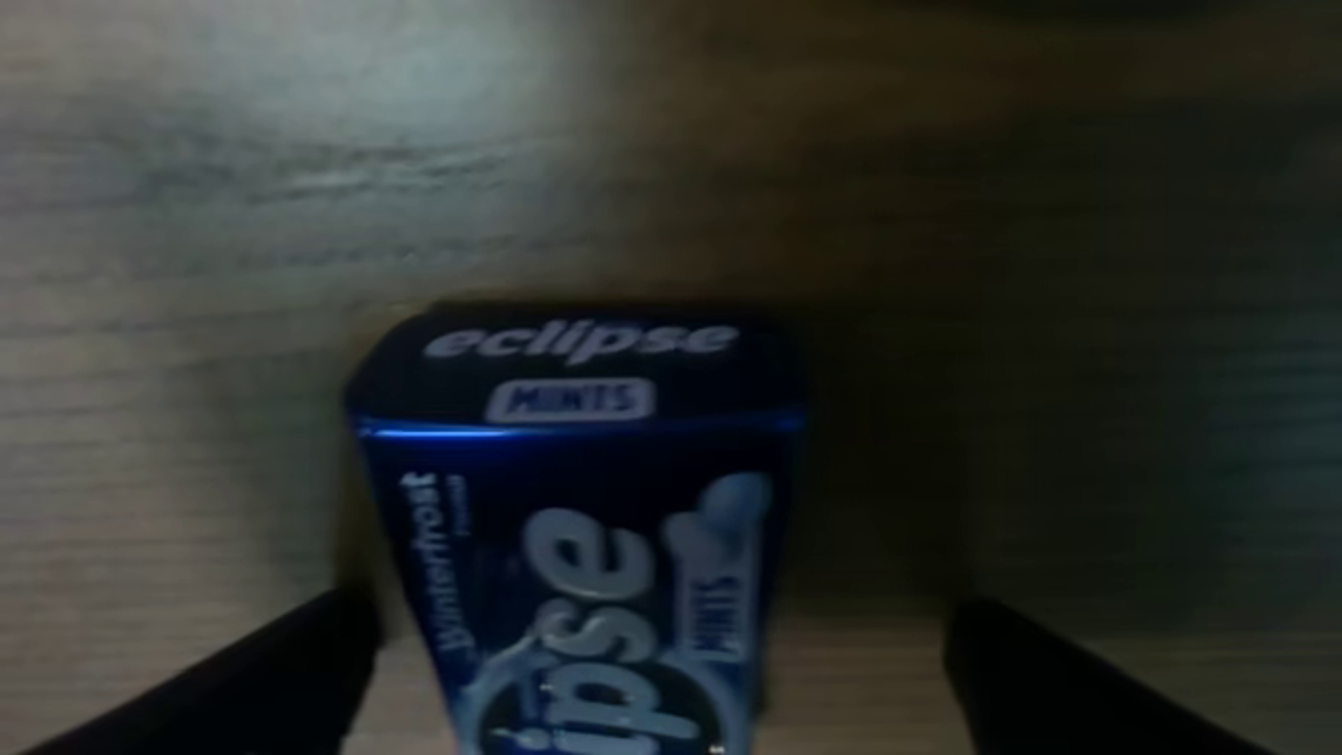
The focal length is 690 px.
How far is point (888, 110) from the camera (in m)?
0.06
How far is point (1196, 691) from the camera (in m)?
0.11
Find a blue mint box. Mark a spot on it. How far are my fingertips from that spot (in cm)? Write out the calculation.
Where the fingertips would meet: at (669, 595), depth ≈ 9.9 cm
Blue mint box: at (588, 548), depth ≈ 6.1 cm
Ahead = object depth - fingertip depth = 6.1 - 9.9 = -3.8 cm
Right of the fingertips ≈ -0.7 cm
Down from the fingertips ≈ -1.6 cm
Total distance = sqrt(ahead^2 + right^2 + down^2) = sqrt((-3.8)^2 + (-0.7)^2 + (-1.6)^2) = 4.2 cm
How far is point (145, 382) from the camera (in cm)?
7.5
